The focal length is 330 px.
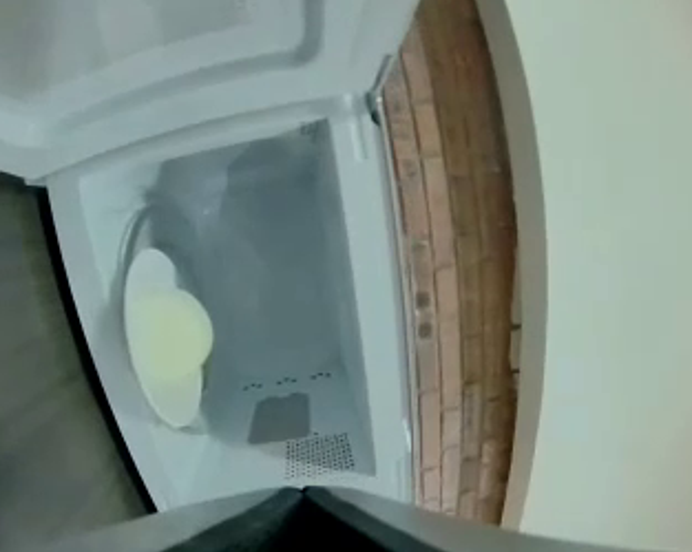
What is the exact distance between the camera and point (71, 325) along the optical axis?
20.5cm

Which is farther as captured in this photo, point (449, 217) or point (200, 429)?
point (449, 217)

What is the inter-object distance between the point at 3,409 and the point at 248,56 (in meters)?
0.24

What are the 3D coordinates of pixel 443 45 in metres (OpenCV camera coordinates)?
(0.224, -0.520, 0.689)

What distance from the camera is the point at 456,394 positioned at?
796mm

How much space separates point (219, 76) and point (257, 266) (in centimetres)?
33.2

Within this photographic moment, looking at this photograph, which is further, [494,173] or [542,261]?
[494,173]

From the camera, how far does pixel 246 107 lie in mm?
184

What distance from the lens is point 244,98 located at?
0.576 ft

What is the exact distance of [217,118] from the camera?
188 millimetres

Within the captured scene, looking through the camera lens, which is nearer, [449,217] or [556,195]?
[556,195]

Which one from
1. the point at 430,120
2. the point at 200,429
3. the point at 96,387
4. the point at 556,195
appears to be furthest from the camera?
the point at 430,120

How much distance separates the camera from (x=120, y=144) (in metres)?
0.18

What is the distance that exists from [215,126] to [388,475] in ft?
0.97

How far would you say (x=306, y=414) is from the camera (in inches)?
14.66

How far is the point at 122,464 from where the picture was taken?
21.8 cm

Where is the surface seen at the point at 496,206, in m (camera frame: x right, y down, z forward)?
(0.342, -0.164, 0.746)

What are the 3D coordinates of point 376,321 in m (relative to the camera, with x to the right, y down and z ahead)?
(0.022, 0.031, 0.232)

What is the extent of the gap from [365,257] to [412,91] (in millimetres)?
620

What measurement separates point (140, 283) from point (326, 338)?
294mm

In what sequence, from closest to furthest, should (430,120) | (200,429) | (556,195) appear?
(200,429) < (556,195) < (430,120)

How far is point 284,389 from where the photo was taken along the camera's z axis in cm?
44.4

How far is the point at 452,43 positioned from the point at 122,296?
2.718 feet
